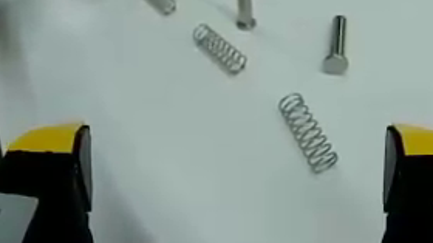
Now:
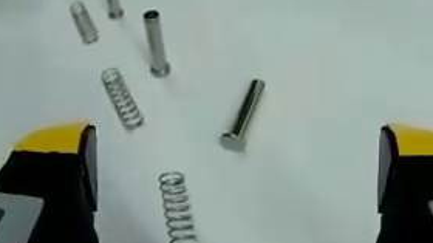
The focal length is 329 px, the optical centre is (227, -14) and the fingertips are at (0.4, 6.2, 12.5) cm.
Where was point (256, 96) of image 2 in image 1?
[343, 28]
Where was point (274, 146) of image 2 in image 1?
[370, 64]
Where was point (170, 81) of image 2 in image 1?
[258, 31]
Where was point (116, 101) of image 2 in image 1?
[215, 52]
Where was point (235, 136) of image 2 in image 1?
[339, 57]
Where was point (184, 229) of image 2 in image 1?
[314, 147]
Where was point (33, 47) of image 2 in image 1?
[105, 27]
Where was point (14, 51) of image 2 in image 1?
[89, 32]
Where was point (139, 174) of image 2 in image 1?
[255, 108]
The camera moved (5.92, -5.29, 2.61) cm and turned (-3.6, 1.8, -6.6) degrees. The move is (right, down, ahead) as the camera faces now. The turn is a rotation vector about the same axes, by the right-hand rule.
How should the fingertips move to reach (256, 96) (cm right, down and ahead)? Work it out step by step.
Same point in image 1: (343, 28)
Lens distortion: small
With the camera's turn undone = (343, 28) rotated by (3.6, -1.8, 6.6) degrees = (326, 19)
Shift in y = 19 - 96 = -77 px
Pixels from centre = 19 - (-14) = 33 px
Depth = (focal length × move down - pixels from centre × move ahead) / shift = (329 × (-5.29) - 33 × 2.61) / (-77) = (-1740.41 - 86.13) / (-77) = -1826.54 / (-77) = 23.7 cm
Right of the camera ≈ 2.2 cm
Down from the camera ≈ 8.3 cm
Offset = (right, down, depth) - fingertips = (2.2, 8.3, 23.7) - (0.4, 6.2, 12.5) = (1.8, 2.1, 11.2) cm
Between the fingers? no
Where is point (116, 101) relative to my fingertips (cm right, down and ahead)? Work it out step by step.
Same point in image 1: (215, 52)
Lens distortion: too large to triangulate
Depth by eye ≈ 22.4 cm
Right of the camera ≈ -8.2 cm
Down from the camera ≈ 8.5 cm
Offset = (right, down, depth) - fingertips = (-8.2, 8.5, 22.4) - (0.4, 6.2, 12.5) = (-8.6, 2.3, 9.9) cm
Between the fingers? no
